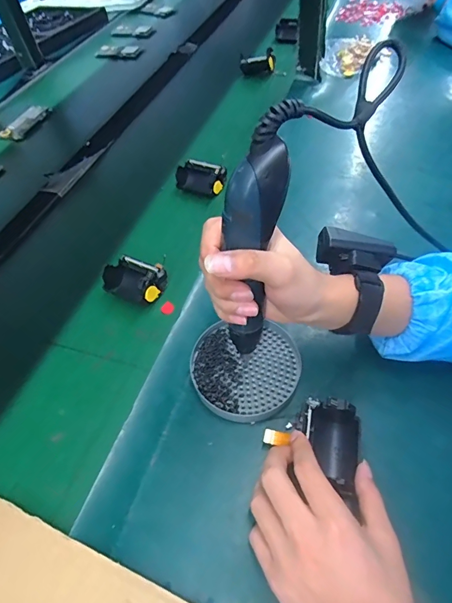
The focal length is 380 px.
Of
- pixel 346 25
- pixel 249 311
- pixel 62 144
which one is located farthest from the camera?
pixel 62 144

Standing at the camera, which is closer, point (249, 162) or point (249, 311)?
point (249, 162)

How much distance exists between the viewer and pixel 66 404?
42.7 cm

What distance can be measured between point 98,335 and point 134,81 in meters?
0.89

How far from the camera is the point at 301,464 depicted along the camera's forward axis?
302 mm

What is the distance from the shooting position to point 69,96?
1.07 m

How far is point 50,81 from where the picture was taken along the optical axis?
40.32 inches

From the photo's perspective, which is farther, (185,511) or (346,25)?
(346,25)

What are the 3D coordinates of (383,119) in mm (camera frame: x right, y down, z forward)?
(285, -328, 693)

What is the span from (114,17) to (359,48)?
2.650ft

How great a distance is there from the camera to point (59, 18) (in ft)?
3.98

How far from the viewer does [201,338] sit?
1.429ft

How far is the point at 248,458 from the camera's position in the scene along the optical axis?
1.204 ft

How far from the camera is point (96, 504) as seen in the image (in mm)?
347

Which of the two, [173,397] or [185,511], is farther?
[173,397]

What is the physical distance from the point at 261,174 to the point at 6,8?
1.00 meters

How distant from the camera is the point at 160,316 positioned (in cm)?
48.2

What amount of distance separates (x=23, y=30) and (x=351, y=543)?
3.880ft

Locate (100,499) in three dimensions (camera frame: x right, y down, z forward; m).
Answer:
(-0.114, 0.180, 0.350)

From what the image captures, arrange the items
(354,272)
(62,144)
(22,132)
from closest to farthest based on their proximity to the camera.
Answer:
(354,272)
(22,132)
(62,144)

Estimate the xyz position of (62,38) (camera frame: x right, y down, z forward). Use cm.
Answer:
(-52.9, -84.9, 124.3)

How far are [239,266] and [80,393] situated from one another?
272 mm

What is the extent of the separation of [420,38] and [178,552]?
3.940ft
